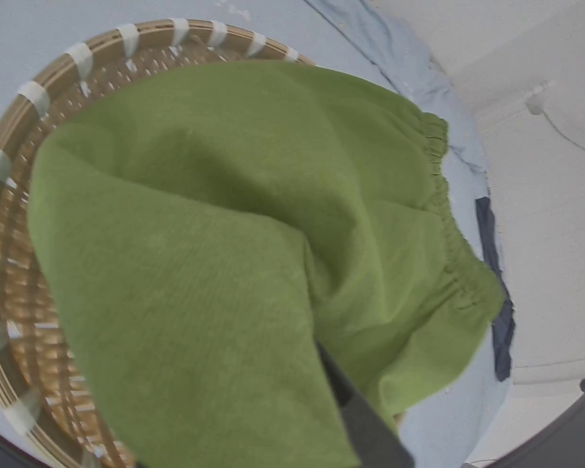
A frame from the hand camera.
* **less depth (pixel [468, 194] vs pixel [475, 84]):** pixel [468, 194]
* **line length pixel [455, 124] to pixel [457, 132]:** 32 mm
* **Euclidean pixel [475, 84]–pixel [468, 194]:** 1211 mm
